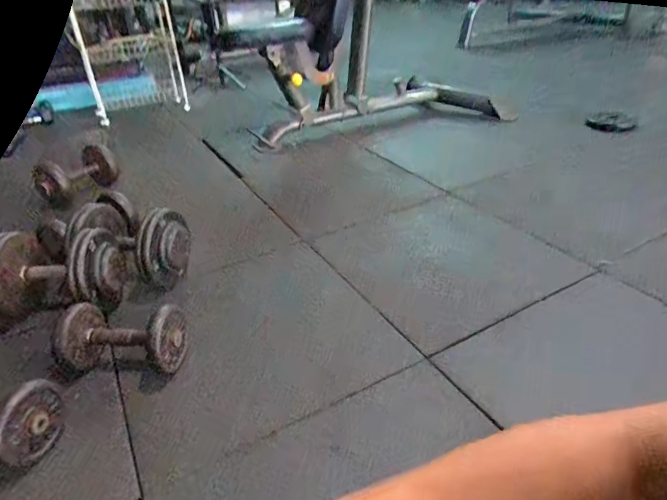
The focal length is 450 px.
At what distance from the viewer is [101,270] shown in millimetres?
911

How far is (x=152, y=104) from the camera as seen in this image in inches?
78.81

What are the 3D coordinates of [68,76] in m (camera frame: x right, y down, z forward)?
(-1.104, -0.723, 1.888)

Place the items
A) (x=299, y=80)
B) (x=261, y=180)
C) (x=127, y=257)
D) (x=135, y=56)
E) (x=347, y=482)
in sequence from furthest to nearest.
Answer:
(x=135, y=56) → (x=261, y=180) → (x=299, y=80) → (x=127, y=257) → (x=347, y=482)

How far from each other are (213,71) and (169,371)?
2.108m

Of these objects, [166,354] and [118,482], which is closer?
[118,482]

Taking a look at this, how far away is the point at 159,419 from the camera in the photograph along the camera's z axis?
754 millimetres

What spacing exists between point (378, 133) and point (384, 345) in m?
0.970

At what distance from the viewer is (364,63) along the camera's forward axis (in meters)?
2.116

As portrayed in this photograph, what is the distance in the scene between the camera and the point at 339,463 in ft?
2.270

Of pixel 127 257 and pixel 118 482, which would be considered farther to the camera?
pixel 127 257

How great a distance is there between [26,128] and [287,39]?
3.783 feet

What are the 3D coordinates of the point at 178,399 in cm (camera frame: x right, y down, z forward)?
(-26.1, 25.2, 76.4)

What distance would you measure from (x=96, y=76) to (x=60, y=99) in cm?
20.0

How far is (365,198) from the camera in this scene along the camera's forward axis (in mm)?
1682

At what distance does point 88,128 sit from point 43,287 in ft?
4.491

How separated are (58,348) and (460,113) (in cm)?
155.9

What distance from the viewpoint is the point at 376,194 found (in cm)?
166.6

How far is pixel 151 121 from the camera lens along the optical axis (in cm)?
202.9

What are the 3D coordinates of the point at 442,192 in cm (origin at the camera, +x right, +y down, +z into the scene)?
(30.2, -16.0, 125.7)

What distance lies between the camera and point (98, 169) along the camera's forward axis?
1.425 metres

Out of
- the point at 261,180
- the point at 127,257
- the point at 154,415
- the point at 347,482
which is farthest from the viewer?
the point at 261,180

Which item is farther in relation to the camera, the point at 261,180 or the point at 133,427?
the point at 261,180
